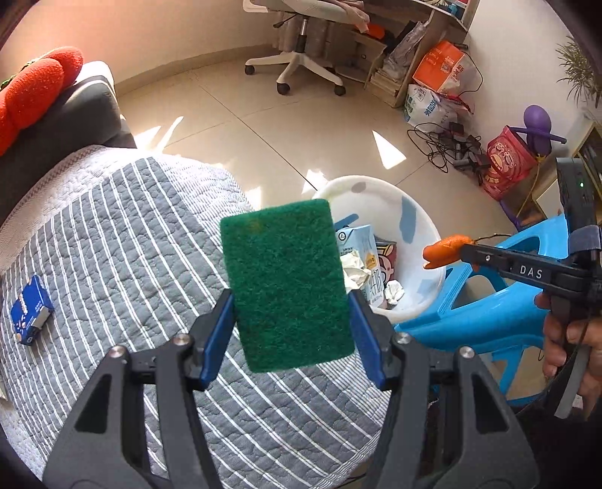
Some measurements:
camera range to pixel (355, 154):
80.3 centimetres.
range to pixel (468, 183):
88.2 centimetres.
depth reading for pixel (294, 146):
77.3 centimetres.
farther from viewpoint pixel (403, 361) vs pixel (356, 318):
Pixel (356, 318).
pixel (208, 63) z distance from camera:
112.0 centimetres.
